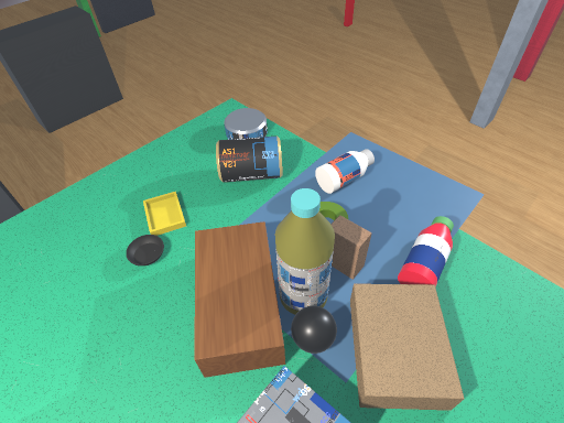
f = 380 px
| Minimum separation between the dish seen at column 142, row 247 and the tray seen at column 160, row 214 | 0.8 cm |
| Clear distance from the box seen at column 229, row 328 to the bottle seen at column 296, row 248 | 0.6 cm |
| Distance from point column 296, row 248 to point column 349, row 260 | 14.0 cm |
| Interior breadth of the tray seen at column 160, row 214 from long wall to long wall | 4.9 cm |
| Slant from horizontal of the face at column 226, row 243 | 0 deg |
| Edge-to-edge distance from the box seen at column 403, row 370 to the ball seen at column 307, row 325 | 2.3 cm |
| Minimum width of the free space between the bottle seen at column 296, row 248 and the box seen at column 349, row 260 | 2.8 cm |
